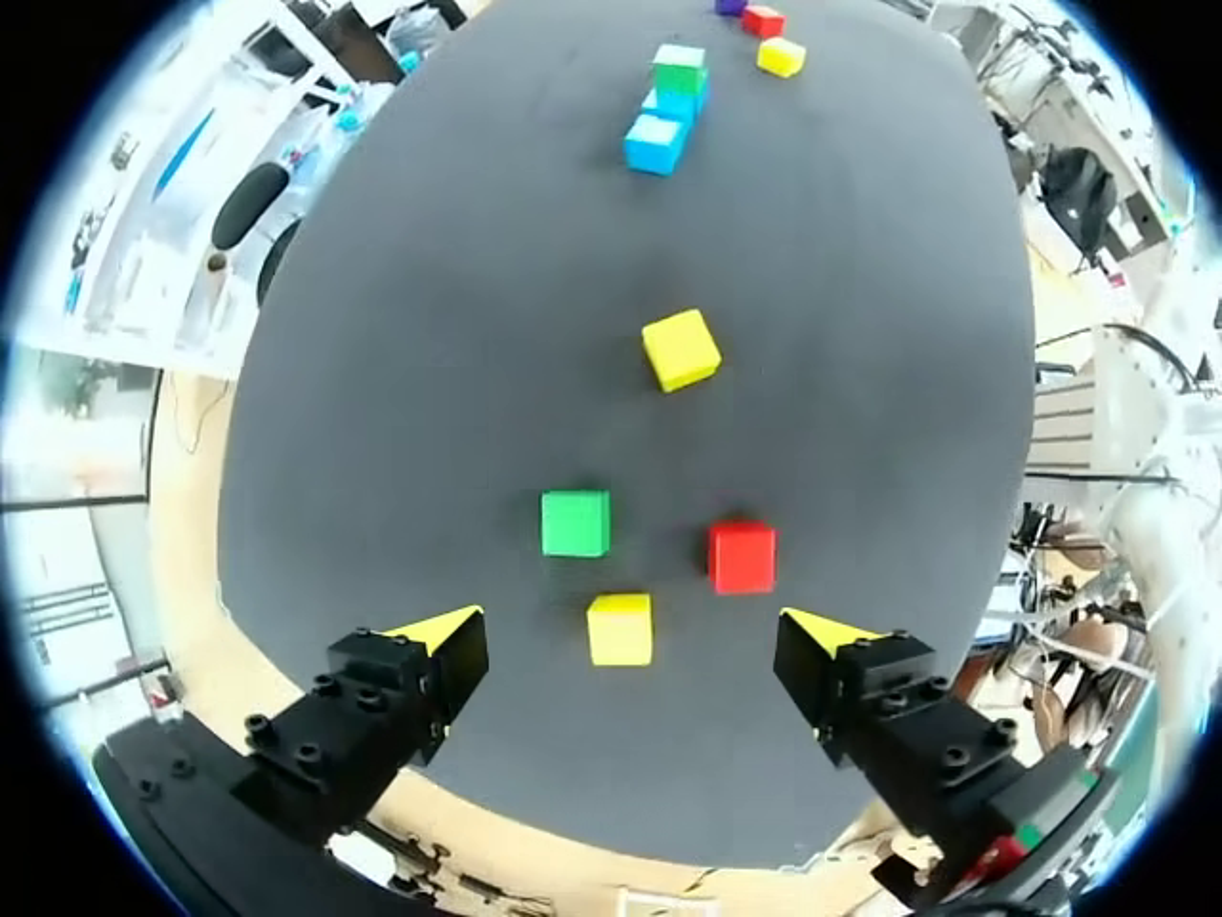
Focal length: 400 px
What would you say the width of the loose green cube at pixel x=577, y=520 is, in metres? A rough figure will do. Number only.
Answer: 0.03
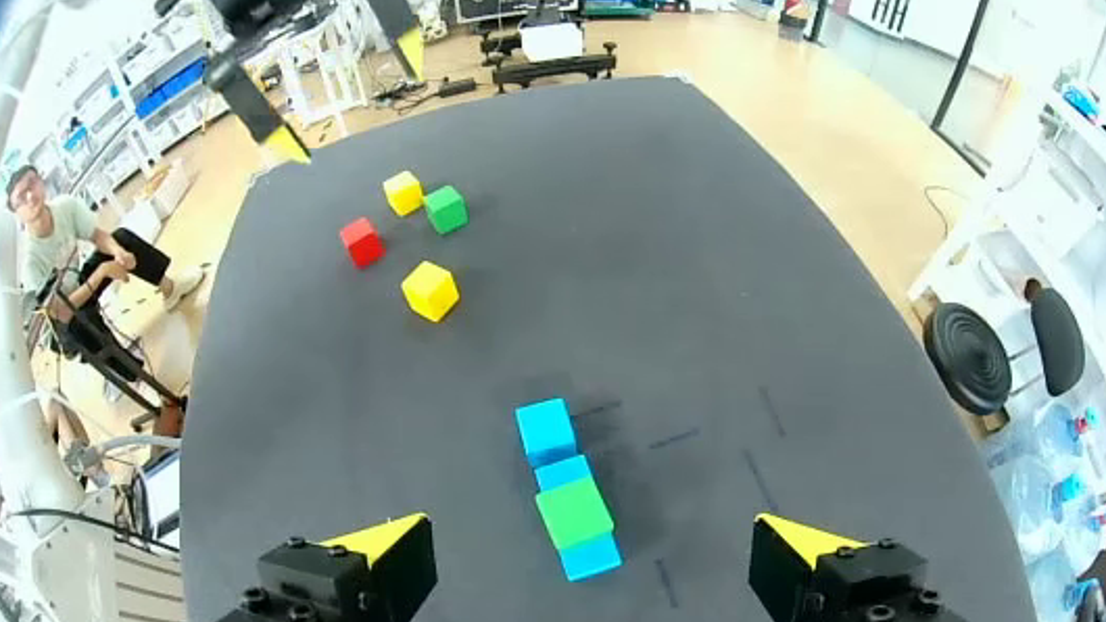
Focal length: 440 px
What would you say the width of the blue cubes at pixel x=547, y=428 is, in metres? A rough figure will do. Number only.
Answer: 0.03
